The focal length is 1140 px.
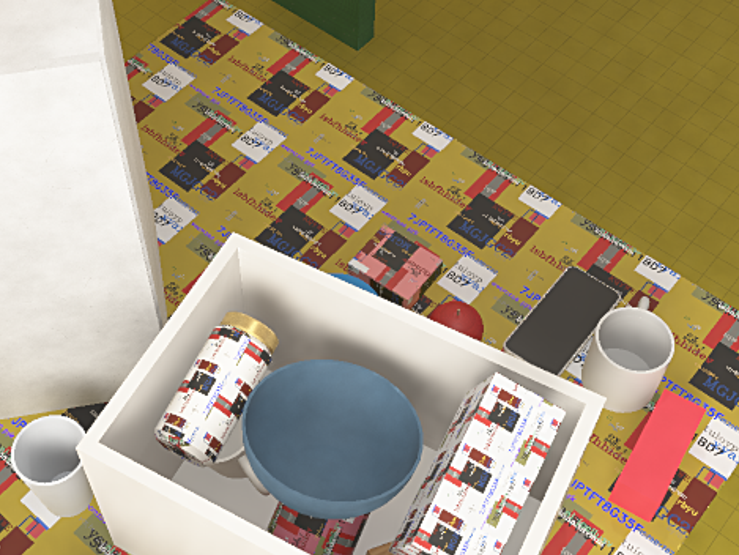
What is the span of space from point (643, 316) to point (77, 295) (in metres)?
0.59

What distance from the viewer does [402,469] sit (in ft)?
3.38

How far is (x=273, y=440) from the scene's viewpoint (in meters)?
1.05

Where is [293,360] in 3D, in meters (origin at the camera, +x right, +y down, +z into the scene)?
(-0.081, 0.088, 1.213)

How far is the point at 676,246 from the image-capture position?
7.799 feet

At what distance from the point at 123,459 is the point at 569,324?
56.1 cm

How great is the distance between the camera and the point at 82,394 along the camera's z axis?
121.3cm

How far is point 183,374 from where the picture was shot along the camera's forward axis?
1.09 meters

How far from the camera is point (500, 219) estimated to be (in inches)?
54.82

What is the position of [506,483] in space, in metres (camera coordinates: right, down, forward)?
(0.110, 0.165, 0.932)

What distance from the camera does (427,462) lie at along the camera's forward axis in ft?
3.96

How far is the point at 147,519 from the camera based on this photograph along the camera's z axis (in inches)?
40.15
